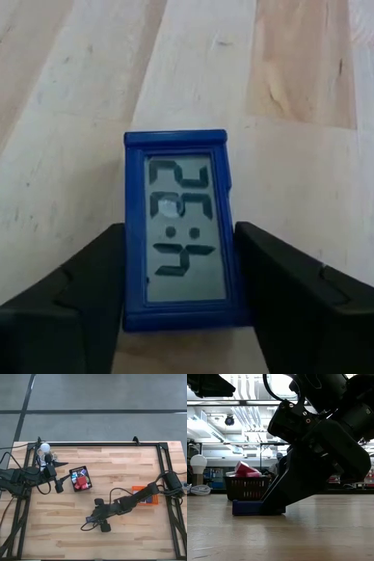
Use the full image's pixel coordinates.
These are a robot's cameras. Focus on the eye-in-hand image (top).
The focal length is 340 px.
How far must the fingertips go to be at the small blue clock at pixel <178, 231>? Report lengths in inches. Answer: Around 0.6in to the small blue clock at pixel <178, 231>.
